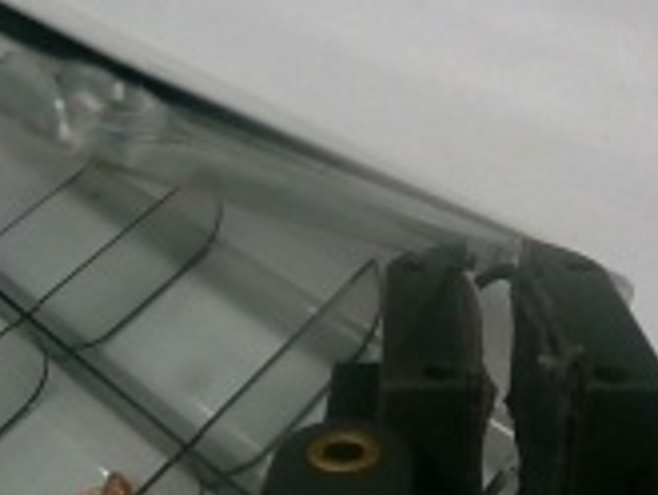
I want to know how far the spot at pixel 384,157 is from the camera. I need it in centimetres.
~25.9cm

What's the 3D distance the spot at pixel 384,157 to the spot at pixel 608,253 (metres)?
~0.073m

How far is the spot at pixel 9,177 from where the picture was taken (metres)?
~0.259m

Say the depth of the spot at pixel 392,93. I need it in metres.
~0.278m

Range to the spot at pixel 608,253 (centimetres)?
~22.0cm

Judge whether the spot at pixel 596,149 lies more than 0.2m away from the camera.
yes

